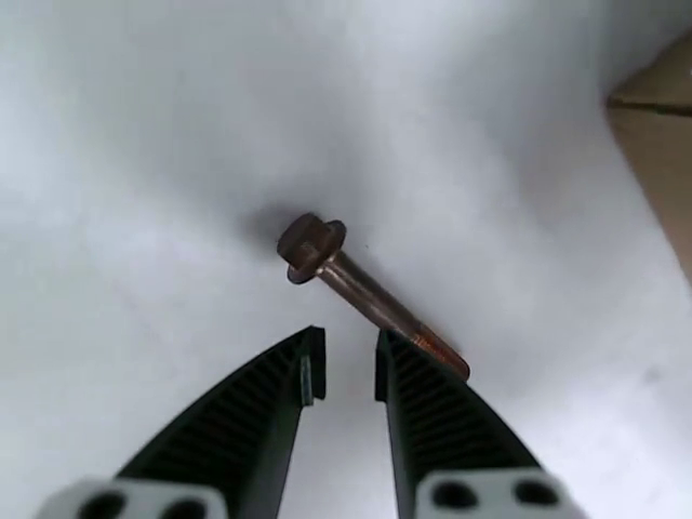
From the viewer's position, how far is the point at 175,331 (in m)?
0.144

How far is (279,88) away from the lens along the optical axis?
12.7 cm

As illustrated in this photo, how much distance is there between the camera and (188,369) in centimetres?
14.9

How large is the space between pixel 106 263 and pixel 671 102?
5.86 inches

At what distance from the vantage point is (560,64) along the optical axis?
0.140 m

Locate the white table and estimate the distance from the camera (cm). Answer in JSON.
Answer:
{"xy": [163, 130], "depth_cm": 12.5}

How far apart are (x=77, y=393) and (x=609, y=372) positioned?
0.592ft

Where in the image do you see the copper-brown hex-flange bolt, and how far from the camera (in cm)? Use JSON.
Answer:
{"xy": [362, 293], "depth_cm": 13.9}

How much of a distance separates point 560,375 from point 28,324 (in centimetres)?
17.2

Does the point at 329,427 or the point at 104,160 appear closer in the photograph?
the point at 104,160

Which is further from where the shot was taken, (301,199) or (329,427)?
(329,427)

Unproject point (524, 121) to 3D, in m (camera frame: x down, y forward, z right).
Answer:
(-0.040, 0.144, 0.052)

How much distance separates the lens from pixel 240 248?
0.458ft

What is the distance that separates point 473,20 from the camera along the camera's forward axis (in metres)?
0.131

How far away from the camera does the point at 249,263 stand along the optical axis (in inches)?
5.57

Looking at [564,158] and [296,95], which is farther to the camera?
[564,158]

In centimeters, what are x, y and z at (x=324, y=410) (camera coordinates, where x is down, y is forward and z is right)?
(5.1, 16.3, -0.7)

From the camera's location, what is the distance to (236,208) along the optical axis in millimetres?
135

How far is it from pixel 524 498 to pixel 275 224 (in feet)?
0.304
